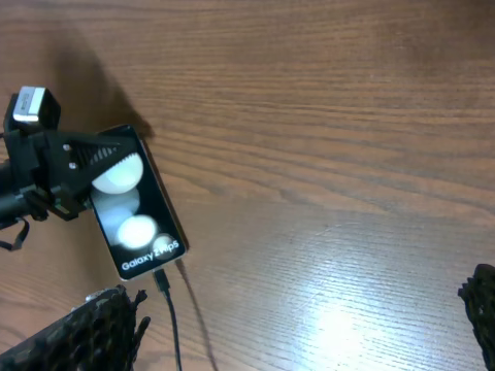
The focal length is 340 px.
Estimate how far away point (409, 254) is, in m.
0.28
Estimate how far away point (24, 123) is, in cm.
33.1
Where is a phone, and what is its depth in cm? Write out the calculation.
Location: (134, 211)
Edge pixels: (95, 213), (163, 186)
Apparent size = √((163 − 95)² + (213 − 186)²) = 73 px
Physical size ≈ 7.3 cm
Distance from the camera = focal length × physical size / apparent size = 340 × 7.3 / 73 = 34.0 cm
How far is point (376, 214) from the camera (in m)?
0.29
